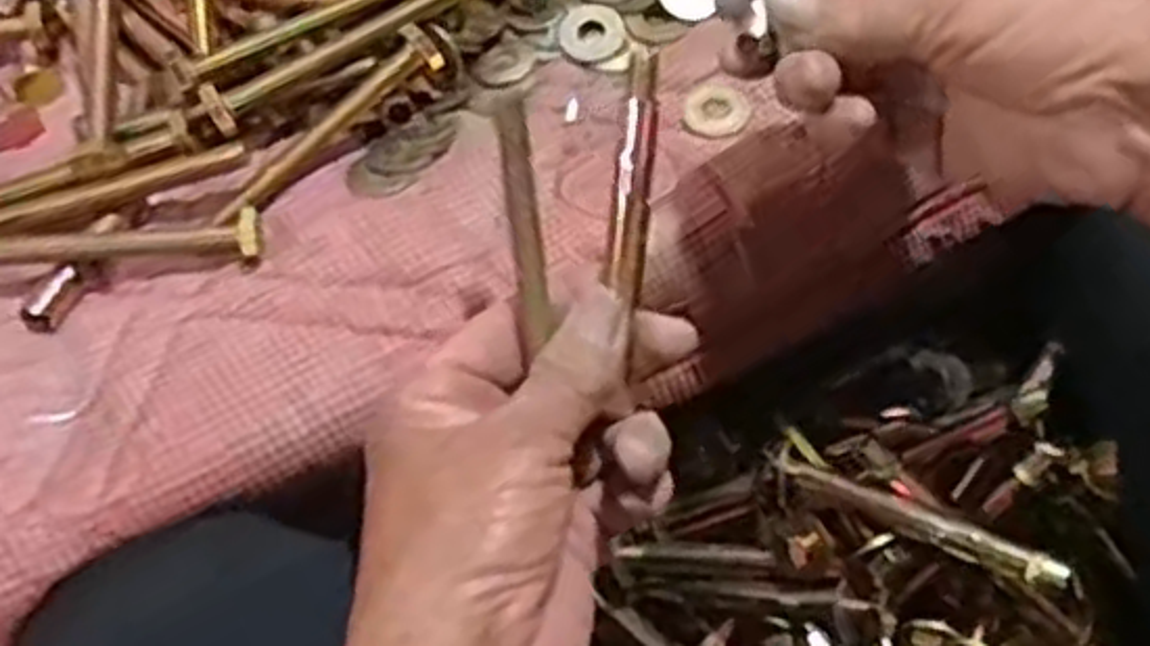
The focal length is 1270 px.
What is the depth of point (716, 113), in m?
0.455
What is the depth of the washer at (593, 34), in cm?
47.7
